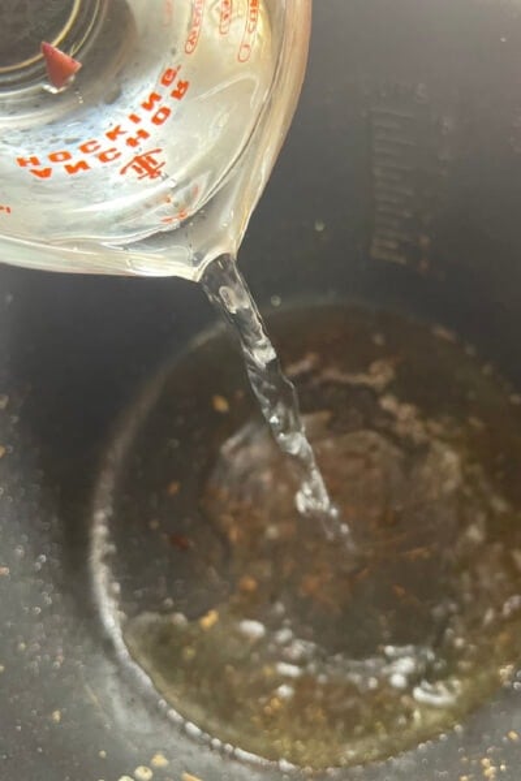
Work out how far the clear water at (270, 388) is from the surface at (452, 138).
roughly 3.6 inches

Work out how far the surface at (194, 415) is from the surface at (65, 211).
roughly 6.7 inches

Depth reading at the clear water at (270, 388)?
roughly 16.6 inches

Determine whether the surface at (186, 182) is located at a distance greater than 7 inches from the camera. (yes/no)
yes

